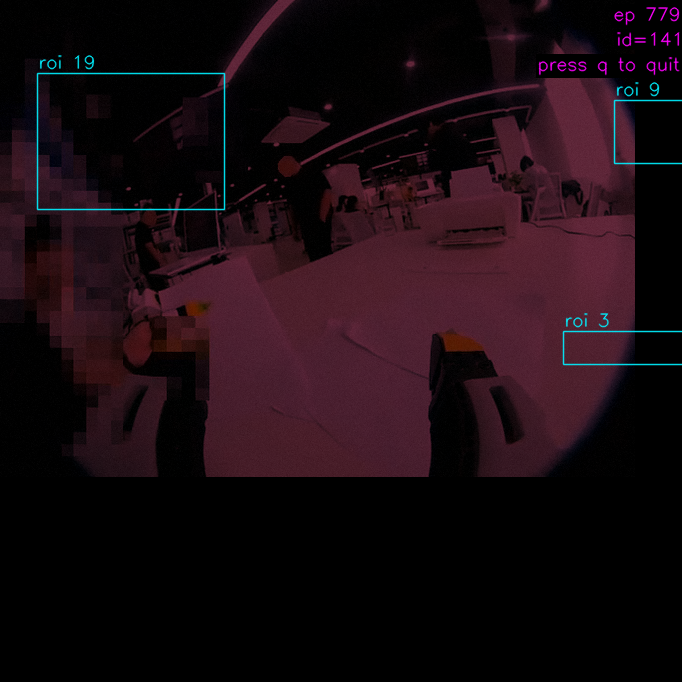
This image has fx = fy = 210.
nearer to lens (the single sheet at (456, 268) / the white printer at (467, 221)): the single sheet
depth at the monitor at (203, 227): 80 centimeters
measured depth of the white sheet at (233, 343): 29 centimeters
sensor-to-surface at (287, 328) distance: 37 centimeters
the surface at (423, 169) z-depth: 287 centimeters
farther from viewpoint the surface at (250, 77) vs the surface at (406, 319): the surface at (250, 77)
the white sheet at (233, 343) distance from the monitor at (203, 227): 66 centimeters
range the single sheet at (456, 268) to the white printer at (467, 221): 31 centimeters
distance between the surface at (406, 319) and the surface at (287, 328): 22 centimeters
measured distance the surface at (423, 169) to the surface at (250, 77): 285 centimeters
